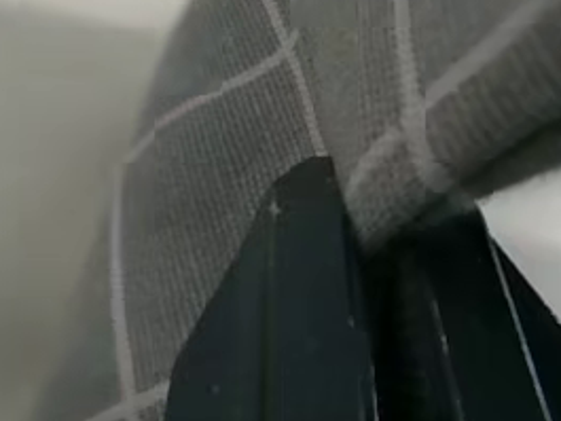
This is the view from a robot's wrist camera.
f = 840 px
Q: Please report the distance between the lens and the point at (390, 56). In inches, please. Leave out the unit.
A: 3.1
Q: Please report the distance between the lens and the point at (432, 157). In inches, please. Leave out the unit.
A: 2.8
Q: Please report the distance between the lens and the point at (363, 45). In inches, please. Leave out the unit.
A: 3.3
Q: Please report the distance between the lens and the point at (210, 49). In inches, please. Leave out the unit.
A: 5.1
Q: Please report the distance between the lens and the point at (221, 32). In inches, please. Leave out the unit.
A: 5.1
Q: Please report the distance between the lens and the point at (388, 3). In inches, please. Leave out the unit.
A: 3.2
